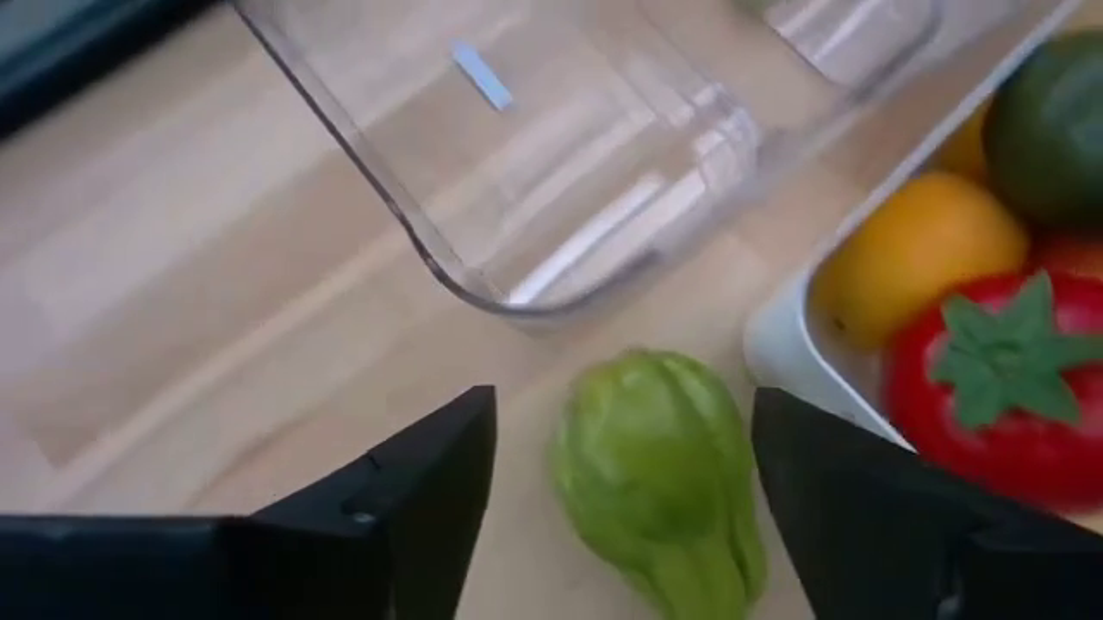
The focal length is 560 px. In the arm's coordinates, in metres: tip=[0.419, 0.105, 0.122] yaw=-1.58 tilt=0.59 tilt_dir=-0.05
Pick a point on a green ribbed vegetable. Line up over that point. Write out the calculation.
Green ribbed vegetable: at (652, 458)
Spot straight below the gripper: (581, 429)
Gap right in the picture ≈ 0.022 m
Gap up in the picture ≈ -0.010 m
Picture right, in the arm's axes = (cos(yaw), sin(yaw)) = (cos(-1.58), sin(-1.58)) = (-0.009, -1.000)
Picture up, in the arm's axes = (-sin(yaw), cos(yaw)) = (1.000, -0.009)
Move = gap right × picture right + gap up × picture up = 0.022 × (-0.009, -1.000) + (-0.010) × (1.000, -0.009) = (-0.010, -0.022) m
Goal = tip + move = (0.419, 0.105) + (-0.010, -0.022) = (0.409, 0.083) m
Distance to move = √((-0.010)² + (-0.022)²) = 0.024 m
Lined up already (within 0.02 m)? 0.024 ≥ 0.02, so no
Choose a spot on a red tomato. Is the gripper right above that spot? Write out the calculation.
Red tomato: at (974, 422)
Spot straight below the gripper: (581, 429)
Gap right in the picture ≈ 0.100 m
Gap up in the picture ≈ -0.001 m
Picture right, in the arm's axes = (cos(yaw), sin(yaw)) = (cos(-1.58), sin(-1.58)) = (-0.009, -1.000)
Picture up, in the arm's axes = (-sin(yaw), cos(yaw)) = (1.000, -0.009)
Move = gap right × picture right + gap up × picture up = 0.100 × (-0.009, -1.000) + (-0.001) × (1.000, -0.009) = (-0.002, -0.100) m
Goal = tip + move = (0.419, 0.105) + (-0.002, -0.100) = (0.417, 0.005) m
Distance to move = √((-0.002)² + (-0.100)²) = 0.100 m
Lined up (within 0.02 m)? 0.100 ≥ 0.02, so no
